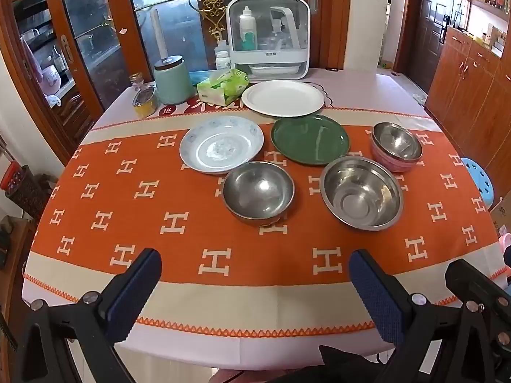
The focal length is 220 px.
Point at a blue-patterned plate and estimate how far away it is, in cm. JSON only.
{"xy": [222, 144], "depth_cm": 48.4}
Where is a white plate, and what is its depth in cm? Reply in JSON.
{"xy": [283, 97], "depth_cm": 60.9}
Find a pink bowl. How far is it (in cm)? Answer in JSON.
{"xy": [396, 162], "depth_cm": 36.4}
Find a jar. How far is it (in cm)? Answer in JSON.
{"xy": [143, 101], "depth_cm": 58.4}
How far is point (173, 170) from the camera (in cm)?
45.4
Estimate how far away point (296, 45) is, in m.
0.585
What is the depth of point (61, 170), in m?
1.141
